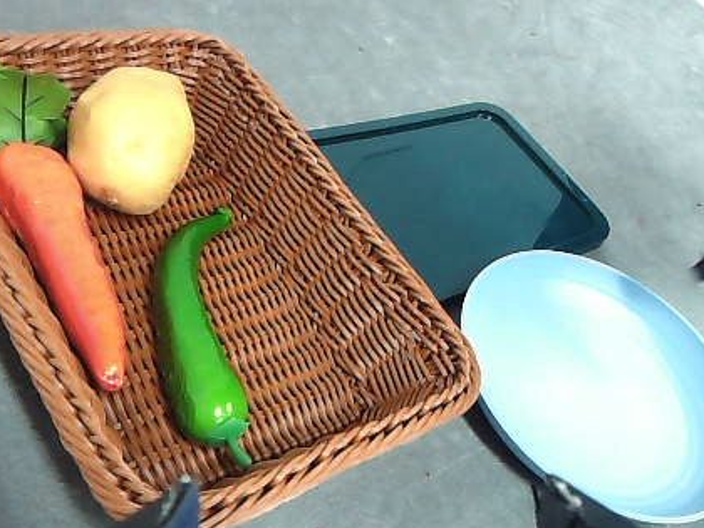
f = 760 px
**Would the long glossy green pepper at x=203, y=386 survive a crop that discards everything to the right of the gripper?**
Yes

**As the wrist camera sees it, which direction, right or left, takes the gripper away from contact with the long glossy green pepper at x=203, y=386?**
Right

